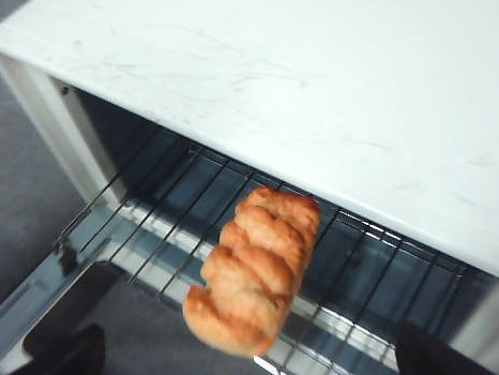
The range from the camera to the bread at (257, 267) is 26cm.
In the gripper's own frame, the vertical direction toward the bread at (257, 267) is down.
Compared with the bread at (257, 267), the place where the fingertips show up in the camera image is lower.
